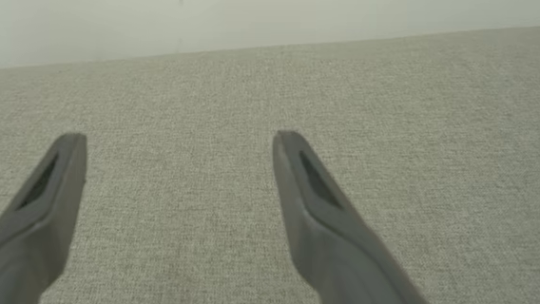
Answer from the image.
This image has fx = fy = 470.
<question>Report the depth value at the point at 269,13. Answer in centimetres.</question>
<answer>52.1 cm.</answer>
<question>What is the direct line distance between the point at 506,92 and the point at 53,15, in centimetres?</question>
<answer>About 46.2 cm, straight-line.</answer>
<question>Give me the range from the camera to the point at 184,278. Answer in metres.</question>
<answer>Roughly 0.204 m.</answer>
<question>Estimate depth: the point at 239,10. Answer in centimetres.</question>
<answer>51.7 cm from the camera.</answer>
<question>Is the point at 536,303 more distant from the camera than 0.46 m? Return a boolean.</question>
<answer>false</answer>
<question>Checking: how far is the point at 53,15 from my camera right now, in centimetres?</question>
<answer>I'd estimate 50.9 cm.</answer>
